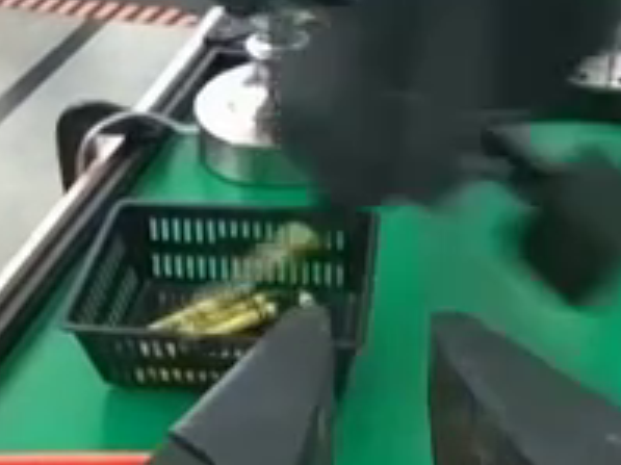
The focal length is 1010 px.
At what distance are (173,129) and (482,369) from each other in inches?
25.74

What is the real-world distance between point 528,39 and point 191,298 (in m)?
0.393

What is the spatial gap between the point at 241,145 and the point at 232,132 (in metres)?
0.014

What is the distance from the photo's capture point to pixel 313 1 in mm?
354

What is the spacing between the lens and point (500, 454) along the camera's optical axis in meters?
0.080

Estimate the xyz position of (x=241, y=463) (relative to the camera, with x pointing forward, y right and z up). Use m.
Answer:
(0.071, -0.005, -0.016)

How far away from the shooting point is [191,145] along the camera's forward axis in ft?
2.408

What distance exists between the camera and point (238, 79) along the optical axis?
728 millimetres

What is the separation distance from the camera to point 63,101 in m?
2.458

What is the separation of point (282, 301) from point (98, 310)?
0.346 feet

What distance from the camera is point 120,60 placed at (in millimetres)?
2605

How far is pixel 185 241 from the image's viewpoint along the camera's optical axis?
59.5 cm

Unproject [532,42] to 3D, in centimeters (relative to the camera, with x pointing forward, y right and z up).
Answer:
(23.1, 5.1, 4.4)

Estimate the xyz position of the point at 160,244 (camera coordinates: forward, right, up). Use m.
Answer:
(0.598, -0.089, -0.007)

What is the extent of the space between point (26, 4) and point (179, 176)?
2.394 m

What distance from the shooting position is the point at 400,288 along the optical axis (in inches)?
23.81

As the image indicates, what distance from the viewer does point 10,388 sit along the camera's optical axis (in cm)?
54.8
